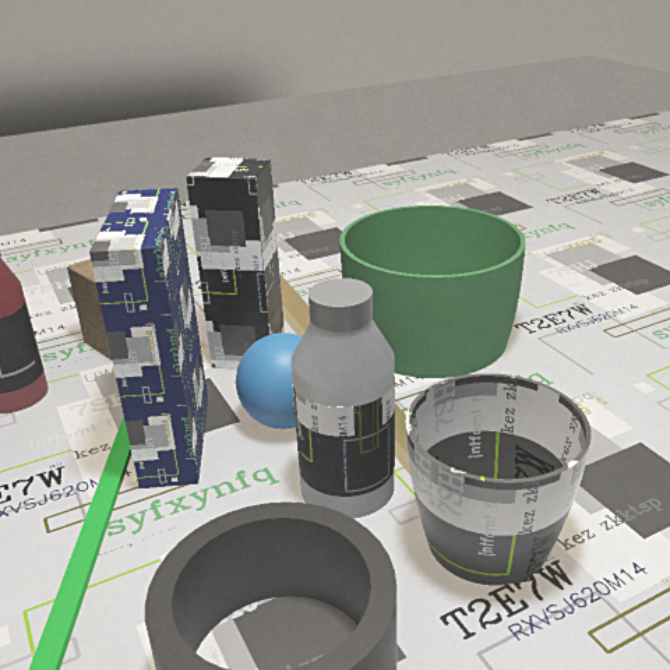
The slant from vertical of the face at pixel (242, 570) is 0 degrees.
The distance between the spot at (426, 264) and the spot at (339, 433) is 251 mm.
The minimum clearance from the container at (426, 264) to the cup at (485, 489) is 99 mm.
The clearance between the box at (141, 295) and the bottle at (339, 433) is 56 mm.
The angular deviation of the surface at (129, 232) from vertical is 90 degrees.
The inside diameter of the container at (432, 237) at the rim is 118 mm.
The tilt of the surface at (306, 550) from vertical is 0 degrees.
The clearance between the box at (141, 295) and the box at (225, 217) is 37 mm.
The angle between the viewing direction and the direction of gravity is 60 degrees.
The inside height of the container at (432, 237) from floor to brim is 70 mm.
